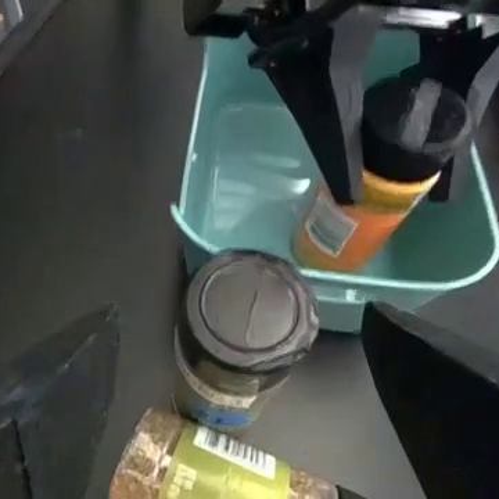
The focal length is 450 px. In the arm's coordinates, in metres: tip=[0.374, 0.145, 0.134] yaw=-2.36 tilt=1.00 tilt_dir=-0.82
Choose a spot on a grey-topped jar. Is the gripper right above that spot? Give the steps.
Grey-topped jar: at (247, 326)
Going straight down, the gripper lands at: (225, 379)
Gap right in the picture ~ 0.005 m
Gap up in the picture ~ 0.013 m
Picture right, in the arm's axes = (cos(yaw), sin(yaw)) = (cos(-2.36), sin(-2.36)) = (-0.710, -0.704)
Picture up, in the arm's axes = (-sin(yaw), cos(yaw)) = (0.704, -0.710)
Move = gap right * picture right + gap up * picture up = 0.005 * (-0.710, -0.704) + 0.013 * (0.704, -0.710) = (0.006, -0.013) m
Target = tip + move = (0.374, 0.145) + (0.006, -0.013) = (0.380, 0.132) m
Distance to move = sqrt(0.006**2 + (-0.013)**2) = 0.014 m
Lined up (within 0.02 m)? 0.014 < 0.02, so yes
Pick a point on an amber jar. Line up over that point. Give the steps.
Amber jar: at (198, 465)
Going straight down, the gripper lands at: (225, 379)
Gap right in the picture ~ -0.006 m
Gap up in the picture ~ -0.014 m
Picture right, in the arm's axes = (cos(yaw), sin(yaw)) = (cos(-2.36), sin(-2.36)) = (-0.710, -0.704)
Picture up, in the arm's axes = (-sin(yaw), cos(yaw)) = (0.704, -0.710)
Move = gap right * picture right + gap up * picture up = -0.006 * (-0.710, -0.704) + (-0.014) * (0.704, -0.710) = (-0.006, 0.014) m
Target = tip + move = (0.374, 0.145) + (-0.006, 0.014) = (0.368, 0.159) m
Distance to move = sqrt((-0.006)**2 + 0.014**2) = 0.015 m
Already lined up (within 0.02 m)? 0.015 < 0.02, so yes
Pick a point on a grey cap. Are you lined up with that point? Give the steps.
Grey cap: at (404, 136)
Going straight down, the gripper lands at: (225, 379)
Gap right in the picture ~ 0.072 m
Gap up in the picture ~ 0.094 m
Picture right, in the arm's axes = (cos(yaw), sin(yaw)) = (cos(-2.36), sin(-2.36)) = (-0.710, -0.704)
Picture up, in the arm's axes = (-sin(yaw), cos(yaw)) = (0.704, -0.710)
Move = gap right * picture right + gap up * picture up = 0.072 * (-0.710, -0.704) + 0.094 * (0.704, -0.710) = (0.015, -0.117) m
Target = tip + move = (0.374, 0.145) + (0.015, -0.117) = (0.389, 0.028) m
Distance to move = sqrt(0.015**2 + (-0.117)**2) = 0.118 m
Lined up (within 0.02 m)? 0.118 >= 0.02, so no
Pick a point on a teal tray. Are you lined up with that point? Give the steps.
Teal tray: at (233, 154)
Going straight down, the gripper lands at: (225, 379)
Gap right in the picture ~ 0.019 m
Gap up in the picture ~ 0.194 m
Picture right, in the arm's axes = (cos(yaw), sin(yaw)) = (cos(-2.36), sin(-2.36)) = (-0.710, -0.704)
Picture up, in the arm's axes = (-sin(yaw), cos(yaw)) = (0.704, -0.710)
Move = gap right * picture right + gap up * picture up = 0.019 * (-0.710, -0.704) + 0.194 * (0.704, -0.710) = (0.123, -0.151) m
Target = tip + move = (0.374, 0.145) + (0.123, -0.151) = (0.497, -0.006) m
Distance to move = sqrt(0.123**2 + (-0.151)**2) = 0.195 m
Lined up (within 0.02 m)? 0.195 >= 0.02, so no
